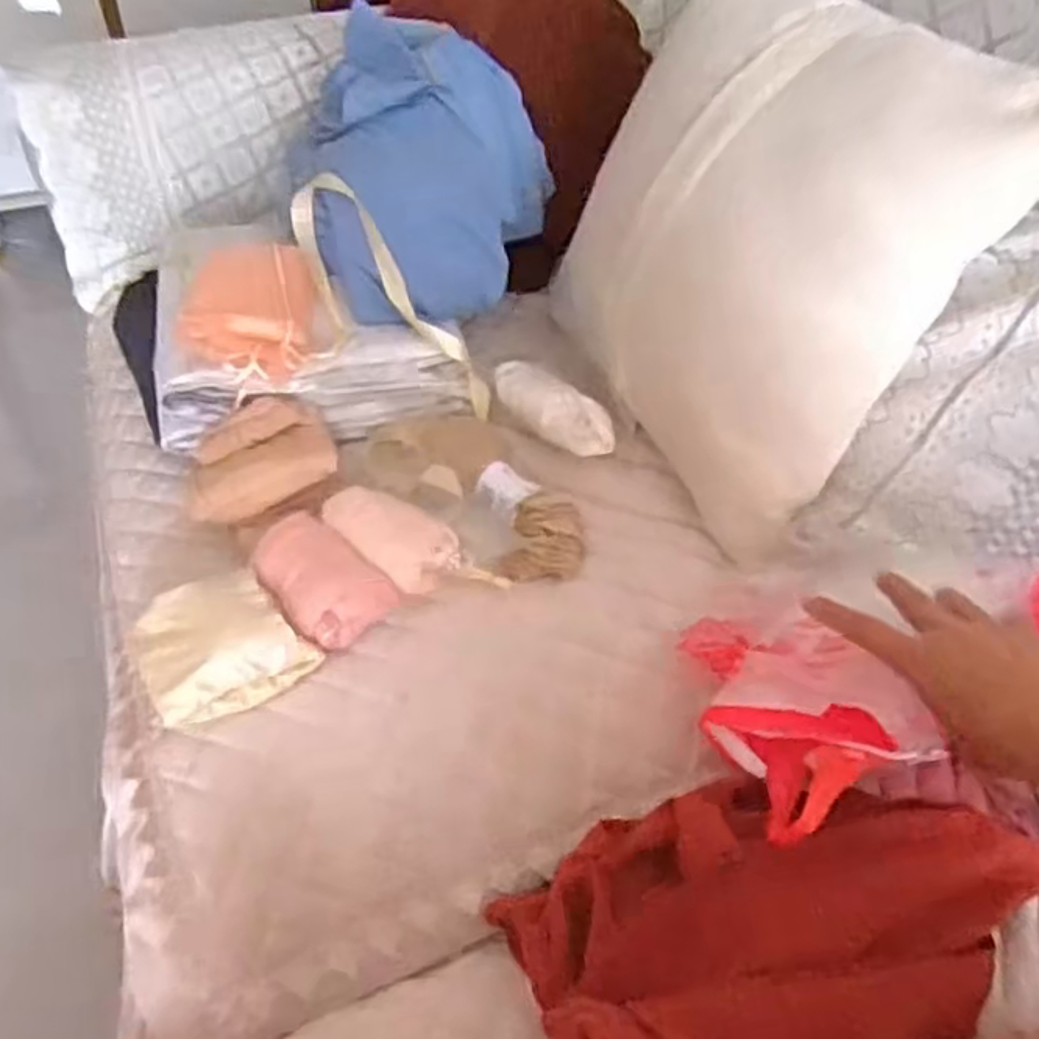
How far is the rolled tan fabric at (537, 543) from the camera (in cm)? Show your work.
Endpoints: (541, 491), (541, 581)
True size: about 7.0 cm
Apparent size = 581 - 491 = 90 px
Focal length: about 930 px
Distance from the camera = focal length * true size / apparent size = 930 * 7.0 / 90 = 72.3 cm
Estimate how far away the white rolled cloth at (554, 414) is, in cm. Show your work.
Endpoints: (493, 372), (615, 448)
True size: about 12.4 cm
Apparent size = sqrt((615 - 493)^2 + (448 - 372)^2) = 144 px
Distance from the camera = focal length * true size / apparent size = 930 * 12.4 / 144 = 80.1 cm
